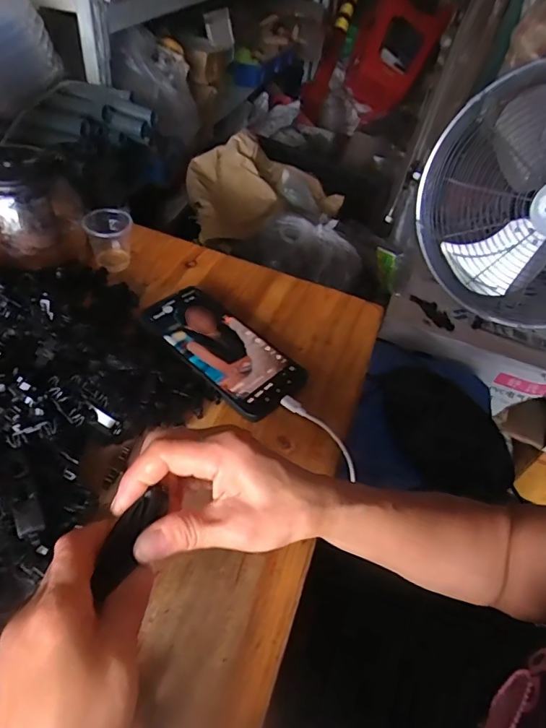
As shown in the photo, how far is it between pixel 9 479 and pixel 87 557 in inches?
4.84

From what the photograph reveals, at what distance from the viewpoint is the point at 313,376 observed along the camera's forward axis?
0.439 m

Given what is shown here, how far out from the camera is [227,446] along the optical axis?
25.4 cm

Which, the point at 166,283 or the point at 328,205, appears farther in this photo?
the point at 328,205

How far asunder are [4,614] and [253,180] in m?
1.019

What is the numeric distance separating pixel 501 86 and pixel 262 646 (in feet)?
2.590

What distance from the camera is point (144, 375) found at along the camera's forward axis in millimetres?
399

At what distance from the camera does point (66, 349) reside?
1.283ft

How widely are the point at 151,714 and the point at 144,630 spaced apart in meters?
0.044

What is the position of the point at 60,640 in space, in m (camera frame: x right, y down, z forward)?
(-0.088, 0.114, 0.194)

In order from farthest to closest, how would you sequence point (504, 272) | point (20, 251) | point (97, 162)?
point (97, 162)
point (504, 272)
point (20, 251)

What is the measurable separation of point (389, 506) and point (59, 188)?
43.7 cm

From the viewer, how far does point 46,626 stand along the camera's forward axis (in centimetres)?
19.8

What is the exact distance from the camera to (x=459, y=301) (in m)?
0.937

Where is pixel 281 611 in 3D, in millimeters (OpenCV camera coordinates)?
(5, 161, 305)

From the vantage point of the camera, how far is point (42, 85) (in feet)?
2.989

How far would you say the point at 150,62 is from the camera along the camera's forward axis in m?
1.182

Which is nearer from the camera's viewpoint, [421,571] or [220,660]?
[220,660]

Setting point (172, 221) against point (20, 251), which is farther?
point (172, 221)

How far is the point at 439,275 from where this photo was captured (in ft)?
3.109

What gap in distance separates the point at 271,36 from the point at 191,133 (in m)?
1.238

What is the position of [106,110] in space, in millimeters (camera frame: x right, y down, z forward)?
(-315, -479, 885)

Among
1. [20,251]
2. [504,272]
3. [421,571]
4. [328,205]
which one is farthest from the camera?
[328,205]
